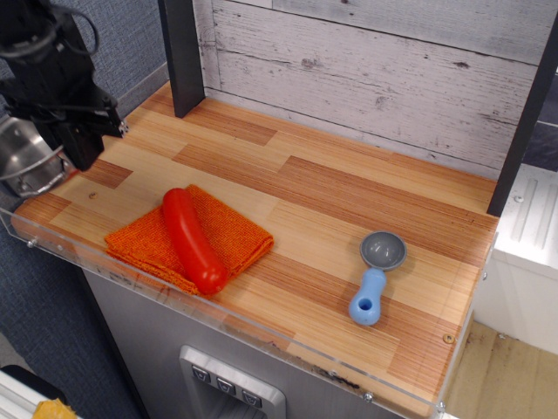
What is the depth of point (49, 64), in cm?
34.1
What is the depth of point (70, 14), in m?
0.35
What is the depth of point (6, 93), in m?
0.38
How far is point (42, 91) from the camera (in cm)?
35.2
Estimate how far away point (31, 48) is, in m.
0.32
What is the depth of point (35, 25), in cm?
32.0
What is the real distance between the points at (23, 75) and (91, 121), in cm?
5.1
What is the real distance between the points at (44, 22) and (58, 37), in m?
0.01
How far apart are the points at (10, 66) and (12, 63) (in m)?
0.005
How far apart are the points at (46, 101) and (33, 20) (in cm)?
5.9
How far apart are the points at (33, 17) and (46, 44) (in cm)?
1.7
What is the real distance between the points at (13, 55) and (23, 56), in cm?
0.6
